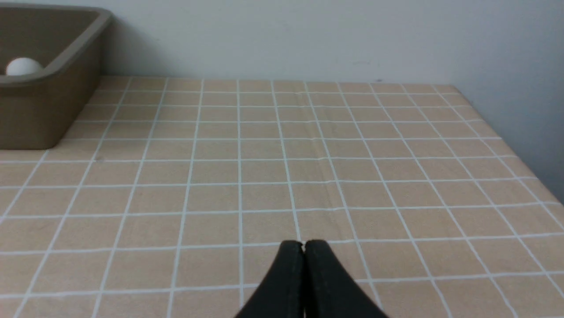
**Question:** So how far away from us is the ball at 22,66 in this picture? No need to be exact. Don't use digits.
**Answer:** forty-seven centimetres

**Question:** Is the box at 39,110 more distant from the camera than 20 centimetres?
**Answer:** yes

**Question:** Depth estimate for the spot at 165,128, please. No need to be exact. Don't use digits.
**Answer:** forty-five centimetres

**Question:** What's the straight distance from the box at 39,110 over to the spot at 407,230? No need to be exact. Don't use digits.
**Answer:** thirty-five centimetres

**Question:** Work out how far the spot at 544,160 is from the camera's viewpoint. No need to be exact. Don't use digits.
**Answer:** seventy centimetres

